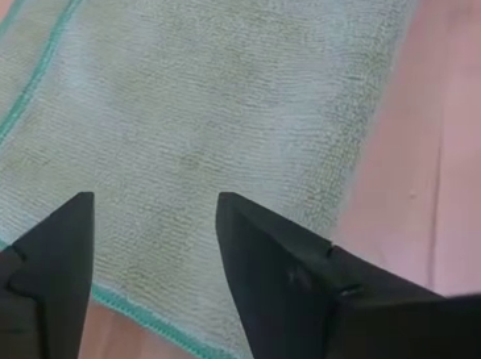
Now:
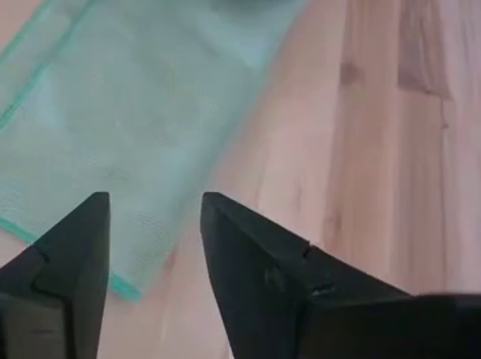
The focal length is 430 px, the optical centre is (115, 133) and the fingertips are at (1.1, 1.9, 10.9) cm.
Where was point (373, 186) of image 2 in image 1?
out of view
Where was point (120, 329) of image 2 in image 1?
out of view
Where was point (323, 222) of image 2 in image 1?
out of view
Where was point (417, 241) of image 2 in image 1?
out of view
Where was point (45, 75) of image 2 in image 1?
[69, 31]
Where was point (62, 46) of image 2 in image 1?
out of view
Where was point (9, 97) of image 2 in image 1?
[24, 74]
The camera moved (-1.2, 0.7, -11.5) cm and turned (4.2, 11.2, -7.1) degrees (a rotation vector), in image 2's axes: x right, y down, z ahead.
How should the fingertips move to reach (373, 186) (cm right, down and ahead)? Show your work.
Same point in image 1: out of view, so can't triangulate
Depth by eye ≈ 29.3 cm
Right of the camera ≈ 17.8 cm
Down from the camera ≈ 3.6 cm
Offset = (right, down, depth) - fingertips = (17.8, 3.6, 29.3) - (1.1, 1.9, 10.9) = (16.7, 1.7, 18.4) cm
Is that point where the fingertips would close? no
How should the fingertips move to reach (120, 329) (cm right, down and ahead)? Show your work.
Same point in image 1: out of view, so can't triangulate
Depth by eye ≈ 25.5 cm
Right of the camera = (x - centre x) × depth / focal length = (120 - 115) × 25.5 / 430 = 0.3 cm
Down from the camera = (y - centre y) × depth / focal length = (329 - 133) × 25.5 / 430 = 11.6 cm
Offset = (right, down, depth) - fingertips = (0.3, 11.6, 25.5) - (1.1, 1.9, 10.9) = (-0.8, 9.7, 14.6) cm
Is that point where the fingertips would close? no
